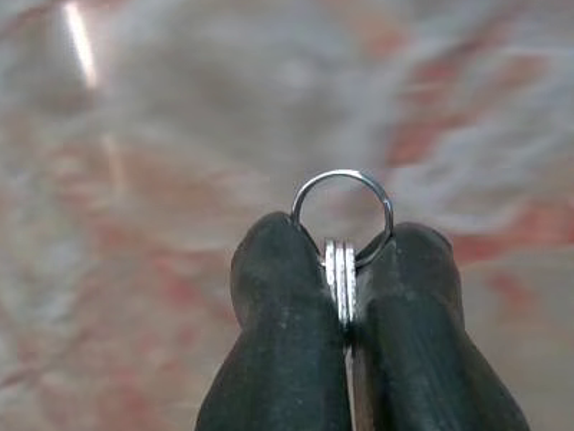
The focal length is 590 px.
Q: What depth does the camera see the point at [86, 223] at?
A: 49.5 cm
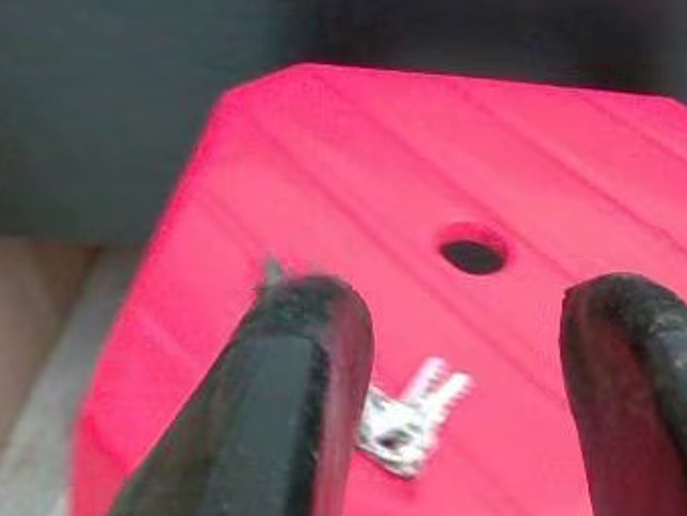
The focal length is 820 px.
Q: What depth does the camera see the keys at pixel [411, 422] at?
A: 25.7 cm
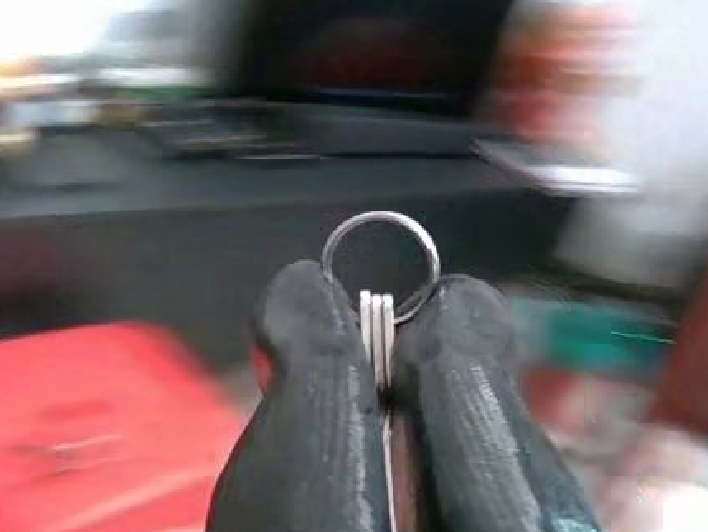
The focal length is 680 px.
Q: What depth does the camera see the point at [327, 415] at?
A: 6.5 cm
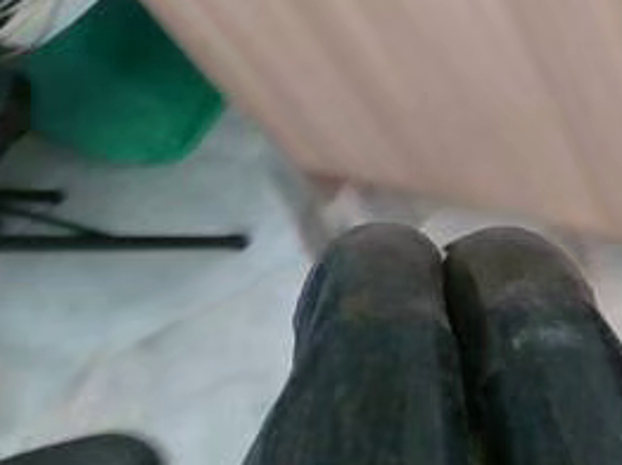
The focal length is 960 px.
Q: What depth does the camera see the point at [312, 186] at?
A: 129.3 cm
